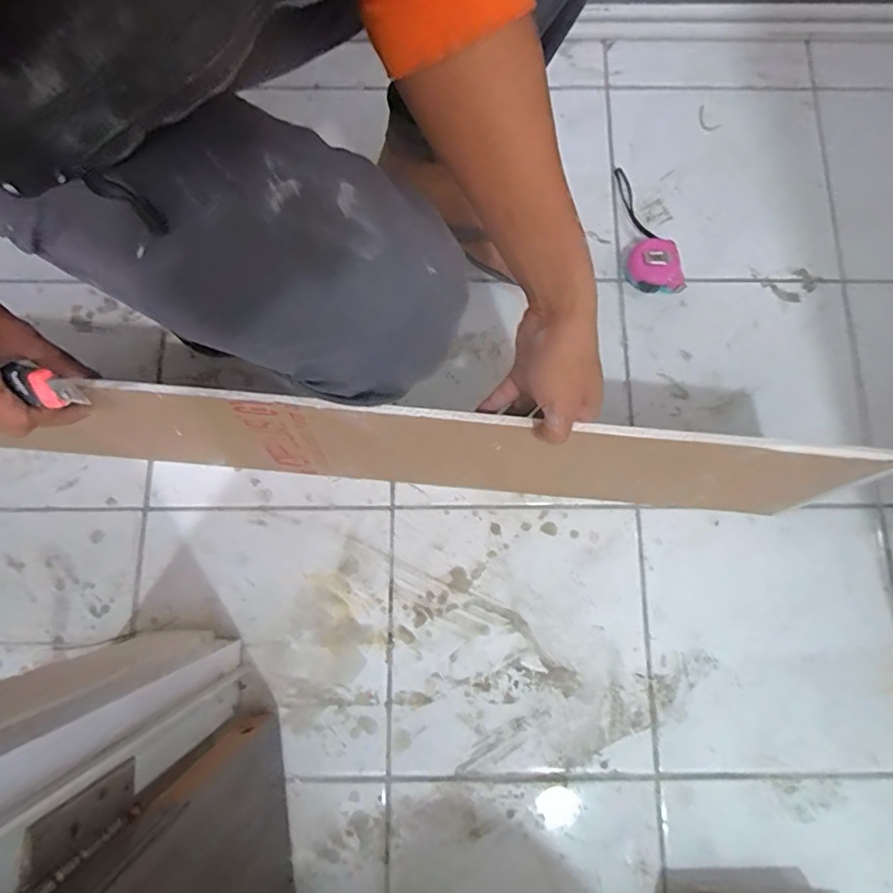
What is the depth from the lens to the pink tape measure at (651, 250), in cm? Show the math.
Edge pixels: (622, 168), (635, 288)
Real size parallel to the image plane ≈ 16.2 cm
Apparent size = √((635 − 622)² + (288 − 168)²) = 121 px
Focal length ≈ 520 px
Distance = focal length × real size / apparent size = 520 × 16.2 / 121 = 69.6 cm
